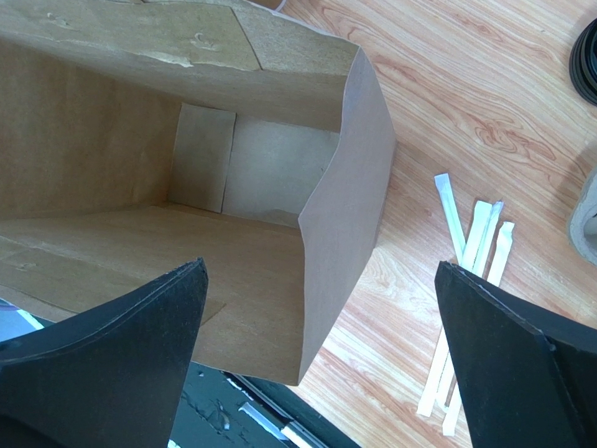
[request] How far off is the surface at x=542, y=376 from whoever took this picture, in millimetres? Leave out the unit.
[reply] 74
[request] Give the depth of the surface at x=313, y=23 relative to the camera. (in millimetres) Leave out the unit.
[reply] 439
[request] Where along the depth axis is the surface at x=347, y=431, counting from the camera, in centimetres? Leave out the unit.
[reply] 46.2
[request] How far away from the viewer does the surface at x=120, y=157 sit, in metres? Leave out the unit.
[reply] 0.398
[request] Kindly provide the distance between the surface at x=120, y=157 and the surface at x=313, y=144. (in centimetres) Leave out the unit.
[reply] 19.6
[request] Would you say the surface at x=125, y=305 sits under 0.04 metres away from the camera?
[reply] No.
